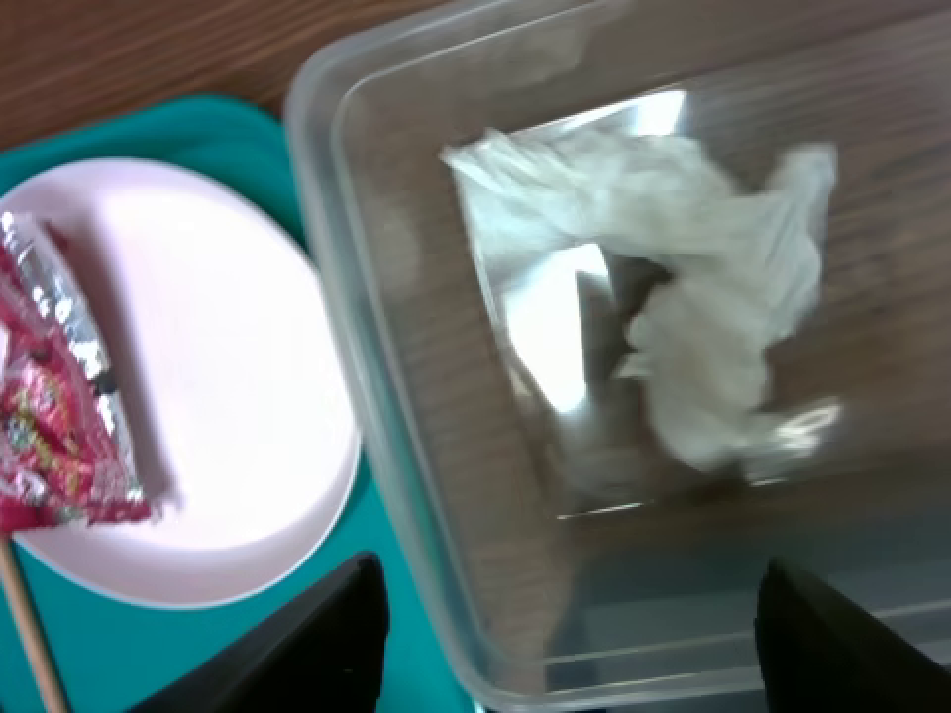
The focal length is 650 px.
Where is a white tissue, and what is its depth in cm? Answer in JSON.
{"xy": [634, 195], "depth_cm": 21.6}
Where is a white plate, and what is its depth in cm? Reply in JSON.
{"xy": [199, 280], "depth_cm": 25.7}
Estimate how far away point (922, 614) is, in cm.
17.4
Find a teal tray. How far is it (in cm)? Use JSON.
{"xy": [123, 646], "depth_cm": 30.8}
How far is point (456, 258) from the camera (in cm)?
25.7
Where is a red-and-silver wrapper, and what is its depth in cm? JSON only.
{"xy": [66, 482], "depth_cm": 27.4}
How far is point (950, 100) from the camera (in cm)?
23.0
